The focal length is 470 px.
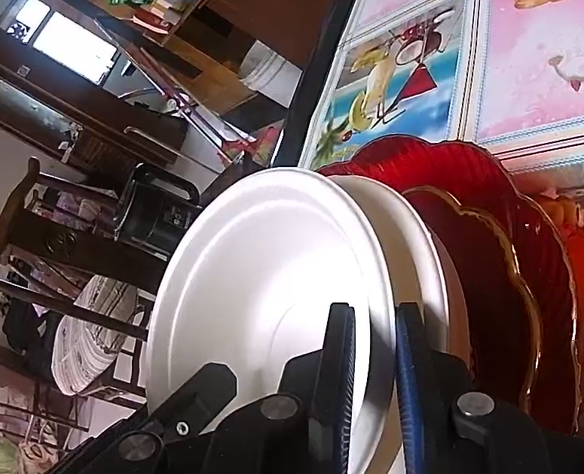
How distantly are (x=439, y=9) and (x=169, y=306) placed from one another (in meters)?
0.252

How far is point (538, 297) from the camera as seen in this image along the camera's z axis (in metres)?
0.120

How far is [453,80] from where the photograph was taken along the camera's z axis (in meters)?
0.241

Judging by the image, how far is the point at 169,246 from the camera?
1.100m

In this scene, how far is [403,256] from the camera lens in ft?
0.419

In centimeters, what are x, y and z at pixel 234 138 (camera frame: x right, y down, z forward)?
(-31.6, -52.2, 245.2)

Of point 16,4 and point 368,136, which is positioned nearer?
point 368,136

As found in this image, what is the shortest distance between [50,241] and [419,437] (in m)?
1.228

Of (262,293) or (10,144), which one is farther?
(10,144)

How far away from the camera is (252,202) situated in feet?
0.587

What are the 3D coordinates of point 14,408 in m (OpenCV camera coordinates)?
(-2.510, 1.540, 3.386)

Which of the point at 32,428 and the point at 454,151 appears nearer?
the point at 454,151

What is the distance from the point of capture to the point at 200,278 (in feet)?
0.662

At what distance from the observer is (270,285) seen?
0.198 m

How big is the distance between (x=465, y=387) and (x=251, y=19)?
1756 mm

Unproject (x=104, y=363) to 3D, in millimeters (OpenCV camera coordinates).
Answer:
(-646, 433, 1447)

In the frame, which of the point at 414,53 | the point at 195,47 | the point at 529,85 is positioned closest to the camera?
the point at 529,85

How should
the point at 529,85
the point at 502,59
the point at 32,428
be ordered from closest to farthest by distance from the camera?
1. the point at 529,85
2. the point at 502,59
3. the point at 32,428

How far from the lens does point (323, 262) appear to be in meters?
0.177

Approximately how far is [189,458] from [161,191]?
3.538ft

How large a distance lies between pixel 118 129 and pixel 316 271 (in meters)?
3.665

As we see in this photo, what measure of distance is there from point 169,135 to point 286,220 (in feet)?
11.946

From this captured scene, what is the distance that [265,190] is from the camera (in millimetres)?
170
